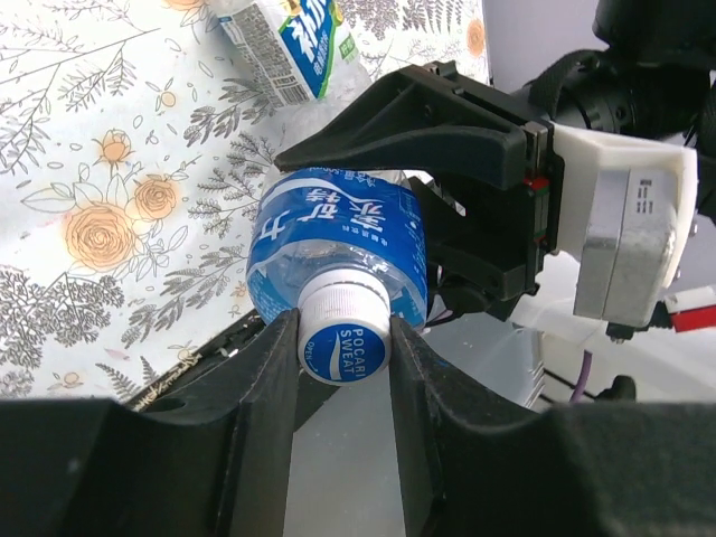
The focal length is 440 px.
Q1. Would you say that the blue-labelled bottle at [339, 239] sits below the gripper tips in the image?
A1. no

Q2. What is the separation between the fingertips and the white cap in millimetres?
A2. 18 millimetres

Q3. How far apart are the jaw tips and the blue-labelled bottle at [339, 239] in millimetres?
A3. 33 millimetres

